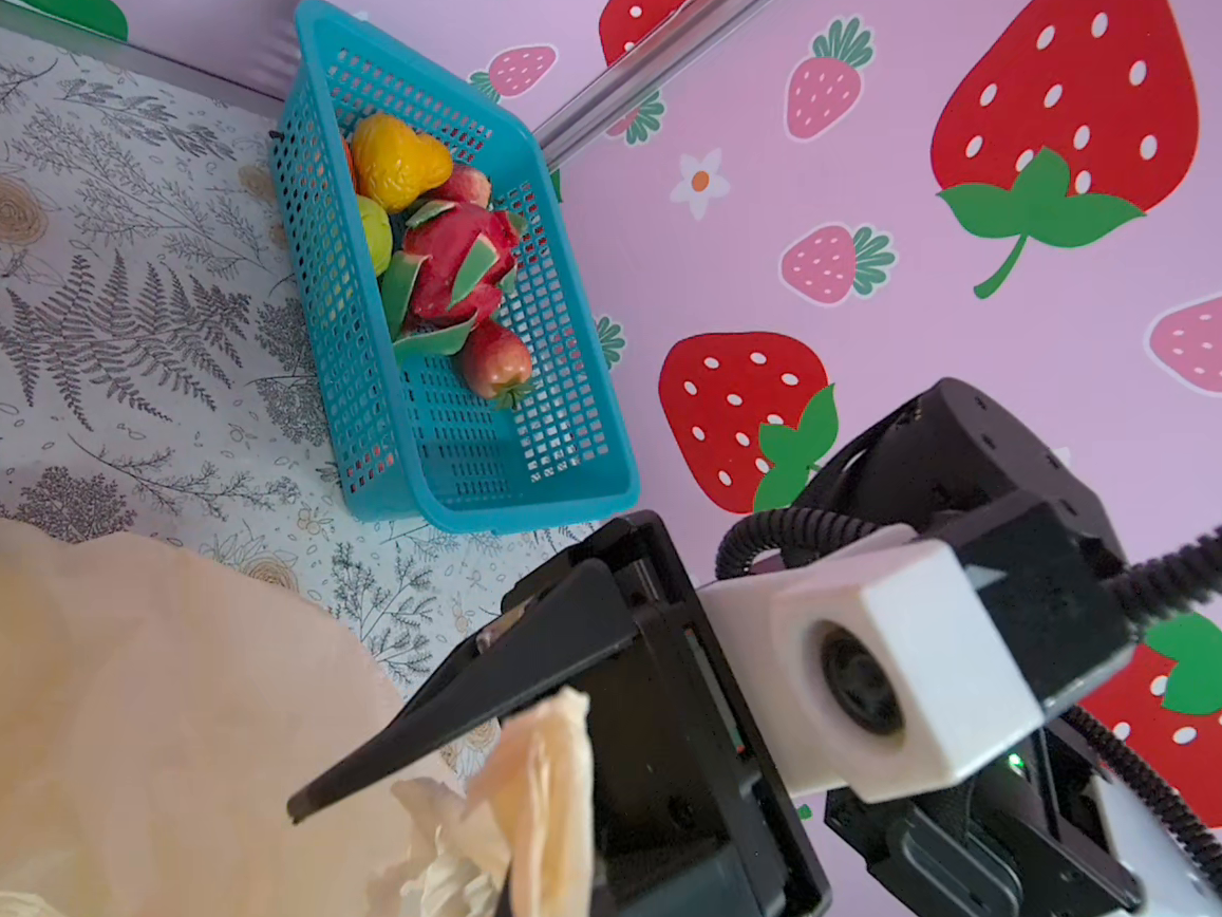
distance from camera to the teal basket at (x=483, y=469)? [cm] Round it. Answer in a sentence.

The estimated depth of the teal basket at (x=483, y=469) from the camera is 62 cm.

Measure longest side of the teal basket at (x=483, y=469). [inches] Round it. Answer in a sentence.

The estimate for the length of the teal basket at (x=483, y=469) is 14 in.

